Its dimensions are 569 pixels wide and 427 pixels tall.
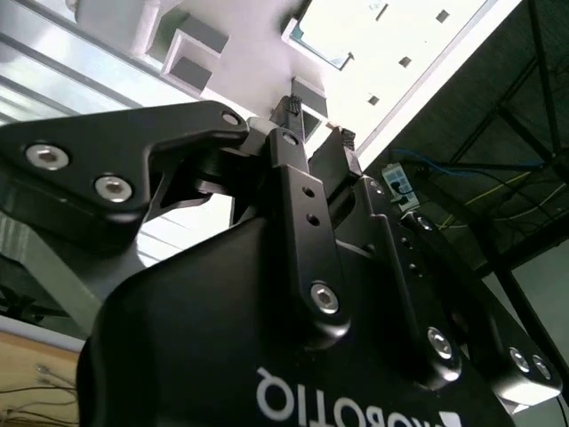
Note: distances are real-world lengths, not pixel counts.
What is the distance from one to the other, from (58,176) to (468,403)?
9.9cm

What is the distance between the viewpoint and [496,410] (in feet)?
0.27

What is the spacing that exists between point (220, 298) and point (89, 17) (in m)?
0.14

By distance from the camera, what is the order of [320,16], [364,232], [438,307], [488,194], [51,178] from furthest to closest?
1. [488,194]
2. [320,16]
3. [364,232]
4. [438,307]
5. [51,178]

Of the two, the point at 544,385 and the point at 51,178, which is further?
the point at 544,385

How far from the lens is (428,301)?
8.6 centimetres

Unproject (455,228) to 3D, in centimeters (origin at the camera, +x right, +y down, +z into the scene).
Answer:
(71.6, 6.6, 145.3)

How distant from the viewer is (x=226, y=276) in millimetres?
72

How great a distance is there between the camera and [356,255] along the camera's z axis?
9.7cm

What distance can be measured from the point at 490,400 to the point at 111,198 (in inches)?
3.80

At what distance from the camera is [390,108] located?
31.8cm

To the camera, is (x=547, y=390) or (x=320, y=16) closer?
(x=547, y=390)

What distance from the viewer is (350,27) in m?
0.26

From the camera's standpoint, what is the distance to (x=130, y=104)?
310 mm

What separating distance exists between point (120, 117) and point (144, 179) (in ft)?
0.07

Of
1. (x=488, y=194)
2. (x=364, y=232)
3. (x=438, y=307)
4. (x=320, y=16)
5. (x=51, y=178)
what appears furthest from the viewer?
(x=488, y=194)

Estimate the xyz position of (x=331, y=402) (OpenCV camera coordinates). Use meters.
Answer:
(0.009, 0.034, 0.063)

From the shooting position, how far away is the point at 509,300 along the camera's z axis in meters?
1.16

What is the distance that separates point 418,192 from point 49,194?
1361mm

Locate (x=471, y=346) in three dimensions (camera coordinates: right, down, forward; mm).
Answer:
(52, 37, 96)

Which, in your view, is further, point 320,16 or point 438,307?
point 320,16

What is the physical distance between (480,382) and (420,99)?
0.27 meters

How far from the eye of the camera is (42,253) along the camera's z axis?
0.07 m
